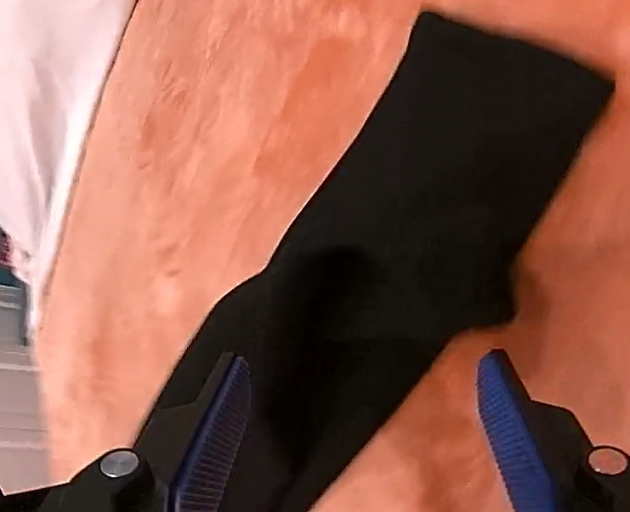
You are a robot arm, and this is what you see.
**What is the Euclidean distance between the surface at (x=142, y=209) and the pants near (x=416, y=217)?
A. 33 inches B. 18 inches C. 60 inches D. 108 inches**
B

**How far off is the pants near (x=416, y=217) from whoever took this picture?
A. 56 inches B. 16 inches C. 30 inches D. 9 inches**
D

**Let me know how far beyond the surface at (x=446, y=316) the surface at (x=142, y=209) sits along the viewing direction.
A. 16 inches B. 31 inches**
A

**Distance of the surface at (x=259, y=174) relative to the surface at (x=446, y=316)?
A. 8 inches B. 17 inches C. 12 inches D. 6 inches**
A

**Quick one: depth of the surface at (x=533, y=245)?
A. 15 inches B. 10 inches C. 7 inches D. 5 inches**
C

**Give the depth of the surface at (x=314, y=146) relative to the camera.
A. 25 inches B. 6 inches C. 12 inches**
C

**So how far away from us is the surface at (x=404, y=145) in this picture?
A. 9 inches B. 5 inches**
A

